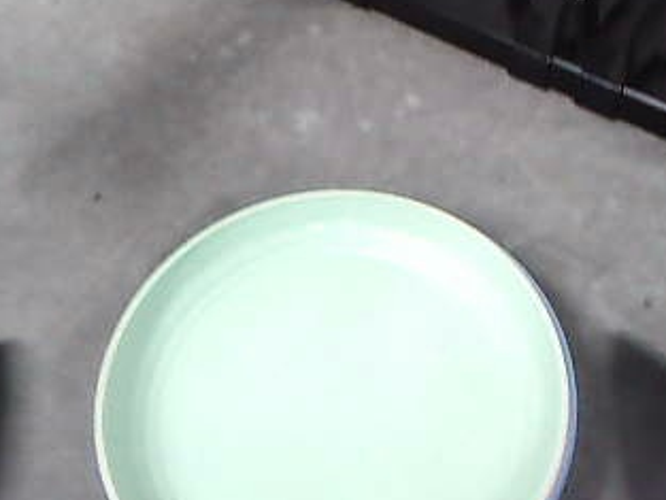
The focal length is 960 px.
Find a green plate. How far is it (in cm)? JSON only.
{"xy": [335, 394], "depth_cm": 44.3}
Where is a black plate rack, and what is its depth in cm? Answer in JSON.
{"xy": [594, 1], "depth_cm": 47.7}
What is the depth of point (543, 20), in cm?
52.6
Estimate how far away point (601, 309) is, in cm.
44.8
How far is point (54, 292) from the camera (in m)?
0.521
